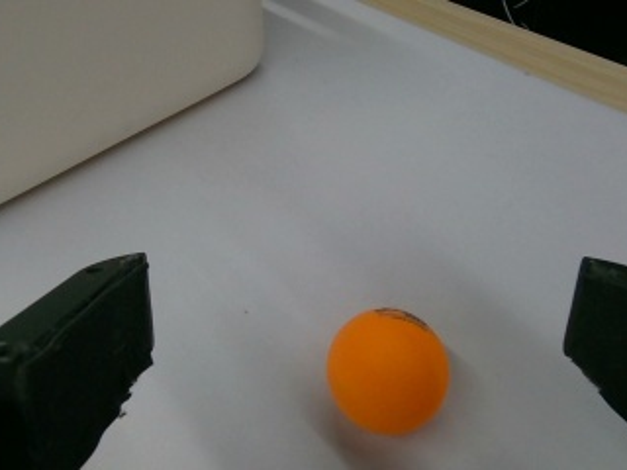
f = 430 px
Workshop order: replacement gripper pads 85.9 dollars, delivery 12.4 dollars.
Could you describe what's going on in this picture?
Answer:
An orange ball with a dark printed mark rests on a pale, smooth surface, with a dark gripper jaw on either side of the view. A cream-coloured object with a rounded corner sits at the upper left, and a light wooden strip runs along the upper right edge with a dark area beyond it.
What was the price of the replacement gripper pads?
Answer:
85.9 dollars
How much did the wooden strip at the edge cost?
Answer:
I can't tell what the wooden strip cost from a photo.
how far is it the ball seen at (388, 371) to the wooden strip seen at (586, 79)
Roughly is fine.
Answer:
Approx. 0.30m.
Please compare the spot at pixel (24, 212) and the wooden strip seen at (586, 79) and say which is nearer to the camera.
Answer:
The spot at pixel (24, 212).
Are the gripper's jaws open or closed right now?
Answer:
The jaws are open, with a wide gap between them.
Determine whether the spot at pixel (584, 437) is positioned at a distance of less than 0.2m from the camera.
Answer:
Yep.
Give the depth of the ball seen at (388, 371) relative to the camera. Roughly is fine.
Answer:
Approx. 0.13m.
